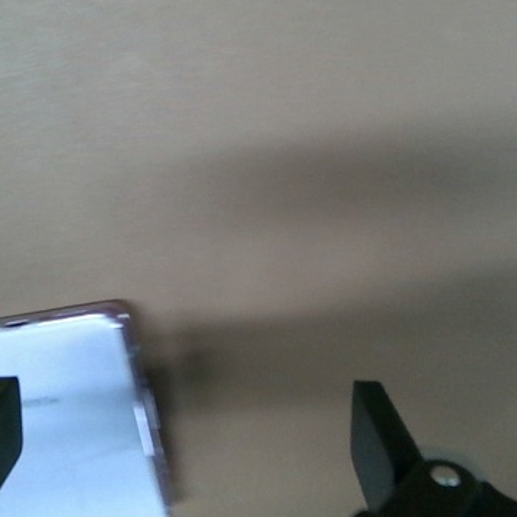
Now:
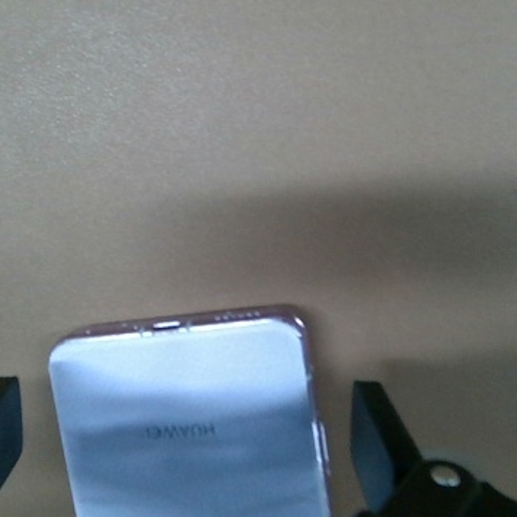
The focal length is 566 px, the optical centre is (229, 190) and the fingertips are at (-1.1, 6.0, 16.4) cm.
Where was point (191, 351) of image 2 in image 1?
[34, 343]
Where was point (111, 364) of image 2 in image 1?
out of view
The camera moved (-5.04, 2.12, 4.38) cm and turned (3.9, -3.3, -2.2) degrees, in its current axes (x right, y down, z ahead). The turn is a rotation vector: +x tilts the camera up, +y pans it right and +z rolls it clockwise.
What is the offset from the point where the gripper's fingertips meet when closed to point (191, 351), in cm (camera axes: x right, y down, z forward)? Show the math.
Match in image 1: (34, 343)
Lens distortion: small
With the camera's turn undone = (34, 343) rotated by (-3.9, 3.3, 2.2) degrees = (60, 375)
Parallax in x = 60 - 191 = -131 px
Pixels from centre = 60 - 229 = -169 px
Depth = (focal length * move right - pixels from centre * move ahead) / parallax = (566 * (-5.04) - (-169) * 4.38) / (-131) = (-2852.64 - (-740.22)) / (-131) = -2112.42 / (-131) = 16.1 cm
Right of the camera = (x - centre x) * depth / focal length = (191 - 229) * 16.1 / 566 = -1.1 cm
Down from the camera = (y - centre y) * depth / focal length = (351 - 190) * 16.1 / 566 = 4.6 cm
Offset = (right, down, depth) - fingertips = (-1.1, 4.6, 16.1) - (-1.1, 6.0, 16.4) = (0.0, -1.4, -0.3) cm
Is that point where the fingertips would close? maybe
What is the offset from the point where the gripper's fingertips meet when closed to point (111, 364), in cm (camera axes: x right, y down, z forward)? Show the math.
Match in image 1: out of view, so can't triangulate
Depth ≈ 16.2 cm
Right of the camera = (x - centre x) * depth / focal length = (111 - 229) * 16.2 / 566 = -3.4 cm
Down from the camera = (y - centre y) * depth / focal length = (364 - 190) * 16.2 / 566 = 5.0 cm
Offset = (right, down, depth) - fingertips = (-3.4, 5.0, 16.2) - (-1.1, 6.0, 16.4) = (-2.3, -1.0, -0.2) cm
Is that point where the fingertips would close? maybe
